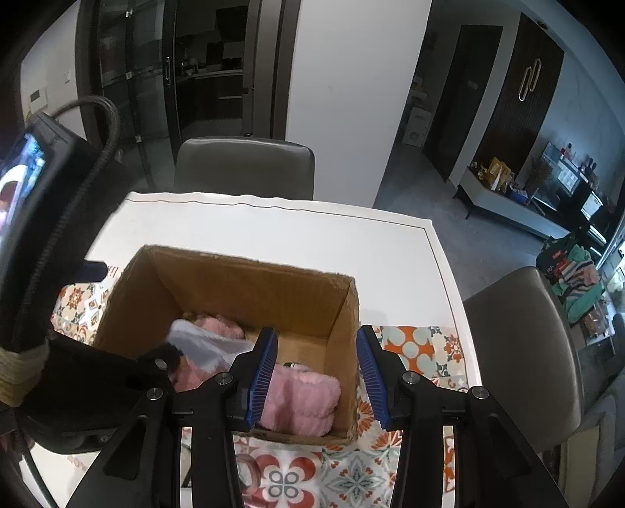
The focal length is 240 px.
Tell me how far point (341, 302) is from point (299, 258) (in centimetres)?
19.6

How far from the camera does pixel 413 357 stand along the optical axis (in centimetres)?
33.1

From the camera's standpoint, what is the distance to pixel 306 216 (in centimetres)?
49.8

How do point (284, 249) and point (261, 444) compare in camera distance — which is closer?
point (261, 444)

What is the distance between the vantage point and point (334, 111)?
102.2 cm

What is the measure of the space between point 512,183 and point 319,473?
2638 millimetres

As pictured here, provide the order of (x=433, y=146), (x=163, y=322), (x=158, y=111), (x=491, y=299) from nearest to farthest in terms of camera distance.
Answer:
(x=163, y=322) < (x=491, y=299) < (x=158, y=111) < (x=433, y=146)

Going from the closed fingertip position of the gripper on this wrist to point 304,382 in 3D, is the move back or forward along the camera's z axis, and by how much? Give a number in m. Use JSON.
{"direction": "forward", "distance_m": 0.042}

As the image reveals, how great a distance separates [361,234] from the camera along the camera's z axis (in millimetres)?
484

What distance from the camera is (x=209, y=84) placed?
7.139 ft

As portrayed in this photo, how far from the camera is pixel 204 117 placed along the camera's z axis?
253.3 centimetres

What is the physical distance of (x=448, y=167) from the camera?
2.278 metres

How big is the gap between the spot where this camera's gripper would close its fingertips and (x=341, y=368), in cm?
9.2

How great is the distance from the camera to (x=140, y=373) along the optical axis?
0.263 feet

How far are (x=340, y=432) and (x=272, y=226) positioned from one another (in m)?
0.394

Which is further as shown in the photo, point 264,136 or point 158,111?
point 158,111

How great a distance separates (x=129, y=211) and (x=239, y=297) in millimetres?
456

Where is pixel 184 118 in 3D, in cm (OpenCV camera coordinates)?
(-175.7, -201.0, 238.3)

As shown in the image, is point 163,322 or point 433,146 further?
point 433,146

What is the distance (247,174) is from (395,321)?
0.447 meters

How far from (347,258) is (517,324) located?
14.28 inches

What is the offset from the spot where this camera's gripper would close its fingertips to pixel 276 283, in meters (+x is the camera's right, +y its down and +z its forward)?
(-0.039, -0.023, 0.102)

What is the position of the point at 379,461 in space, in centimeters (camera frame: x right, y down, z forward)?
(8.1, 24.9, 23.1)

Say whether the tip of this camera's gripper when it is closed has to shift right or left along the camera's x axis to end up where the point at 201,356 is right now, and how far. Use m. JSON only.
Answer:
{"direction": "left", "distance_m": 0.082}

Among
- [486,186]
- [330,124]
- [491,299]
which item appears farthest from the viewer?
[486,186]

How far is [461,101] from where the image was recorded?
184.7 centimetres

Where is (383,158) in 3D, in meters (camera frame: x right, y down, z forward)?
(0.381, -0.623, 1.222)
